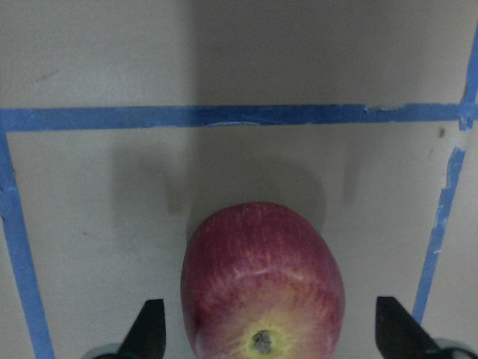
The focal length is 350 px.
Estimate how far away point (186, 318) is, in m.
0.150
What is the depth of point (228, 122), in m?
0.167
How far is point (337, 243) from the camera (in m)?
0.207
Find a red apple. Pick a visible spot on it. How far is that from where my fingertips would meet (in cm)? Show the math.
Where the fingertips would meet: at (267, 305), depth ≈ 16.0 cm
Red apple: at (263, 297), depth ≈ 13.3 cm
Ahead = object depth - fingertip depth = 13.3 - 16.0 = -2.7 cm
Right of the fingertips ≈ -0.4 cm
Down from the fingertips ≈ -1.3 cm
Total distance = √(ahead² + right² + down²) = √((-2.7)² + (-0.4)² + (-1.3)²) = 3.0 cm
